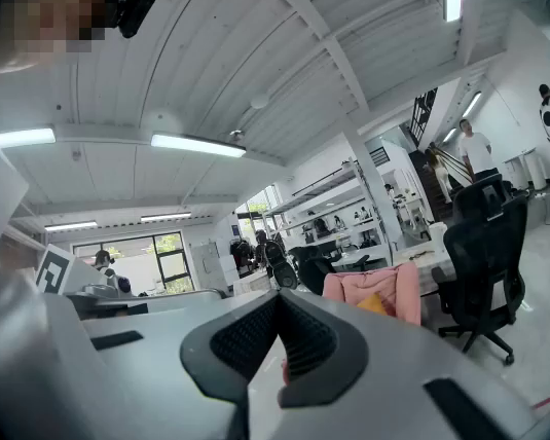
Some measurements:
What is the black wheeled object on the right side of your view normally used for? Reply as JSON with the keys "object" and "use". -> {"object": "office chair", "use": "sitting on, usually at a desk"}
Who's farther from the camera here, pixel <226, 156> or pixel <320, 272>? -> pixel <226, 156>
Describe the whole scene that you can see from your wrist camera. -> The view looks out past a grey body with dark, ridged gripper fingers into a bright indoor workspace with a white beamed ceiling and strip lights. There are office chairs, desks and shelving, with pink fabric draped in the middle of the room. A person in a white top stands near a staircase on the right, and windows show greenery outside on the left.
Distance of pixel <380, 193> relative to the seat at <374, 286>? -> 1.76 m
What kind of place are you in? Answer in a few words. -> An indoor office or workshop
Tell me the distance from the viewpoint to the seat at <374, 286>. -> 0.80 m
